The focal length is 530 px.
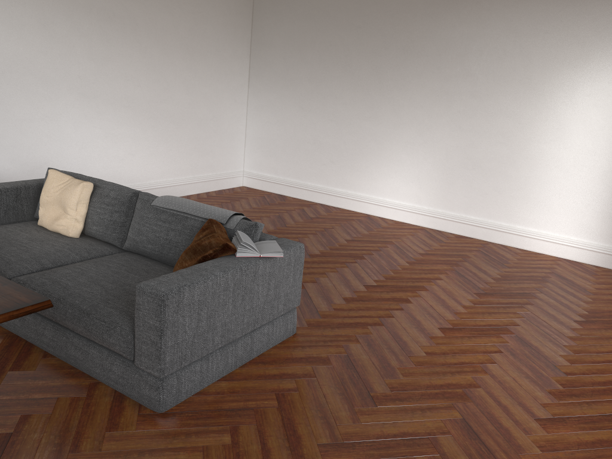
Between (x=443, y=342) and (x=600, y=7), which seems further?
(x=600, y=7)

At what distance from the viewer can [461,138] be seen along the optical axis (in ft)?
21.2

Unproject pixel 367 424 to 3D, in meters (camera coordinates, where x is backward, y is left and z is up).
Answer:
(-2.72, -0.31, -0.94)

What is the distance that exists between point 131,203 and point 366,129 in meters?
4.05

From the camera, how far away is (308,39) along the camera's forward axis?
733 cm

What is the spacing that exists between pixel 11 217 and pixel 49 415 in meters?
2.31

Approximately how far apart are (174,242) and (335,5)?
4.84 m

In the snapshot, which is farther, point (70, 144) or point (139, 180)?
point (139, 180)

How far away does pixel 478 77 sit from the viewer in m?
6.22

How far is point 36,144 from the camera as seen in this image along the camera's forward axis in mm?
5455

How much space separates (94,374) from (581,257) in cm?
529

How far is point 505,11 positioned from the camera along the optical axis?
5.93 m

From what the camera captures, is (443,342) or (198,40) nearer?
(443,342)

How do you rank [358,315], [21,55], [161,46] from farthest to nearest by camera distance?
[161,46], [21,55], [358,315]

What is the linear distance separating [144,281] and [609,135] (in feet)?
17.1

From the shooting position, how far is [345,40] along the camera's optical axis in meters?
7.04

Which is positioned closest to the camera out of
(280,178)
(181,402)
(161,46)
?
(181,402)

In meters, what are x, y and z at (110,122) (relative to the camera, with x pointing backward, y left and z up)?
(-6.14, 2.27, 1.38)

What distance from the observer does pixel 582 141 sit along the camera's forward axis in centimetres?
577

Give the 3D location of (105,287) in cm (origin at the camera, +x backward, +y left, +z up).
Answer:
(-310, 117, -27)

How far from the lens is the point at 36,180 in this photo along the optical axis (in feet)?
14.7

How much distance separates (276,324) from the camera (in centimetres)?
339

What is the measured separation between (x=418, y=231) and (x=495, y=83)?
6.38 feet
